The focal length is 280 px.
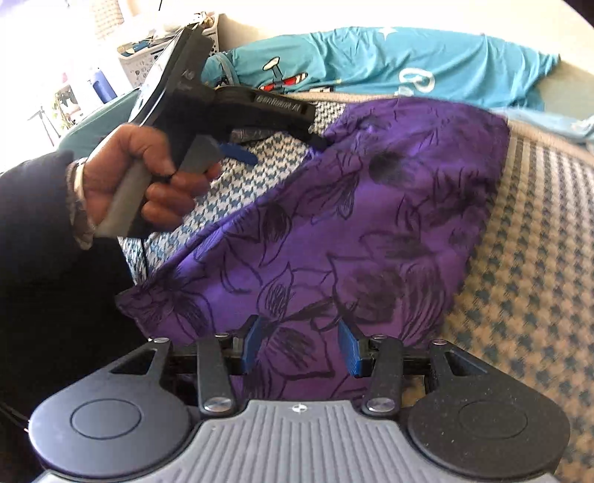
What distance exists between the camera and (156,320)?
232 mm

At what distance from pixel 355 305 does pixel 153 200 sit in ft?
0.553

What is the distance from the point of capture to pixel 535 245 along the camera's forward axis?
199 mm

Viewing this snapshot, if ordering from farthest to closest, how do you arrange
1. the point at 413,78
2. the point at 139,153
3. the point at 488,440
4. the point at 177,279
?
the point at 413,78 → the point at 177,279 → the point at 139,153 → the point at 488,440

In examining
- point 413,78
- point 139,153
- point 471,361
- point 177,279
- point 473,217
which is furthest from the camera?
point 413,78

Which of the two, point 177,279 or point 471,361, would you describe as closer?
point 471,361

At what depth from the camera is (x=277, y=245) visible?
245mm

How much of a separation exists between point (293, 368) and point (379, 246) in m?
0.114

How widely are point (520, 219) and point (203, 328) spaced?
0.330m

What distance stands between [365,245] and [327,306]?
0.062 metres

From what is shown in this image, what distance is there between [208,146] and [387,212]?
0.525 feet

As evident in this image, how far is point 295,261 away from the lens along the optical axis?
8.95 inches

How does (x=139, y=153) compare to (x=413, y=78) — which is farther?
(x=413, y=78)

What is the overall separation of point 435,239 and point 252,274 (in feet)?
0.505

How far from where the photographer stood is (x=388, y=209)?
0.719 feet

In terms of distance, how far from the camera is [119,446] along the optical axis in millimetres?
36

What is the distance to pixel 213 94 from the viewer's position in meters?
0.178

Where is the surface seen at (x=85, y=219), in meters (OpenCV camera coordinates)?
(-0.162, -0.029, 0.164)

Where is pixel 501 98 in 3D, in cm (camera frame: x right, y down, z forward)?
(35.4, -27.7, 32.5)

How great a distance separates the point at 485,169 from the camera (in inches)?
8.68

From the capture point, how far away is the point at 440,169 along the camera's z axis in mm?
215

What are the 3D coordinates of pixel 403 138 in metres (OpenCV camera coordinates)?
(0.111, -0.126, 0.260)

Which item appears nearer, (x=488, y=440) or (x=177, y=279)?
(x=488, y=440)
